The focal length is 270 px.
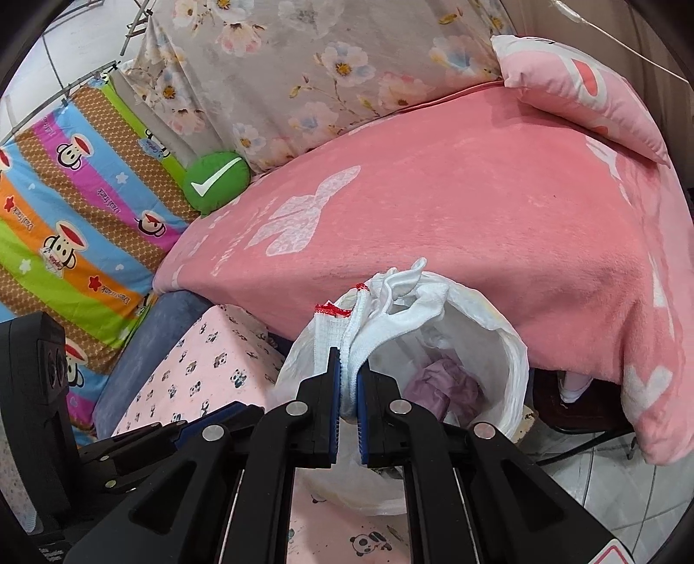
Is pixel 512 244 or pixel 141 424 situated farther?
pixel 141 424

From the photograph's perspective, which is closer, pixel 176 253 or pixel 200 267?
pixel 200 267

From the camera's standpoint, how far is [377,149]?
55.9cm

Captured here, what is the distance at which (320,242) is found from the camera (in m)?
0.401

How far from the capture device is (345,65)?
611mm

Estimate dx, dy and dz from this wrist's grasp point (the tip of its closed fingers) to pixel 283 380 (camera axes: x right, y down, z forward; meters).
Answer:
(-0.072, 0.061, 0.151)

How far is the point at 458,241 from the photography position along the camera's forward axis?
10.43 inches

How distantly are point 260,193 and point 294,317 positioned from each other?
1.815 ft

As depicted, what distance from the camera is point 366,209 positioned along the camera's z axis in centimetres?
39.9

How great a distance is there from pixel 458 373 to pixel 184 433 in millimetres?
331

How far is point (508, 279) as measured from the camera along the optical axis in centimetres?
22.9

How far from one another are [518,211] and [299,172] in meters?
0.689

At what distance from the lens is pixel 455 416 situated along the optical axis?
1.121 ft

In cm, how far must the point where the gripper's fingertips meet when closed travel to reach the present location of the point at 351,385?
1.9

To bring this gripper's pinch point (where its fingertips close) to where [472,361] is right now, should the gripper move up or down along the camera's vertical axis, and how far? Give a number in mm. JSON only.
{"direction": "down", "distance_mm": 49}

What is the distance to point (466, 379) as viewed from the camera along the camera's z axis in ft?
1.105

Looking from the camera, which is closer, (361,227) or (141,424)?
(361,227)

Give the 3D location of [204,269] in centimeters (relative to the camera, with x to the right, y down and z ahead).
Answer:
(-37.8, -6.1, 63.6)

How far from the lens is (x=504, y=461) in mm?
52

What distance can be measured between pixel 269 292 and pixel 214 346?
0.481 ft

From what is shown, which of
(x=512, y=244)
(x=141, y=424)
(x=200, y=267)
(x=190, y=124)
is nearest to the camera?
(x=512, y=244)

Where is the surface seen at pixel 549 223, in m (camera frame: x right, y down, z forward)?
(0.205, -0.070, 0.213)

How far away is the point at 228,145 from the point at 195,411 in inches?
46.98

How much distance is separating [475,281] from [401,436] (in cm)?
21.8

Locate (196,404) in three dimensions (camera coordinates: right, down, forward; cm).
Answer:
(-24.9, 18.5, 36.3)

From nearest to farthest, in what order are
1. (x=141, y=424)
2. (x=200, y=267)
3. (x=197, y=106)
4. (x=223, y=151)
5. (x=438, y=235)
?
1. (x=438, y=235)
2. (x=141, y=424)
3. (x=200, y=267)
4. (x=197, y=106)
5. (x=223, y=151)

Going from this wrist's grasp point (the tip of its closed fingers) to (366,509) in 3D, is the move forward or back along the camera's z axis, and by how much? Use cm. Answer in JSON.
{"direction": "forward", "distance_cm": 2.3}
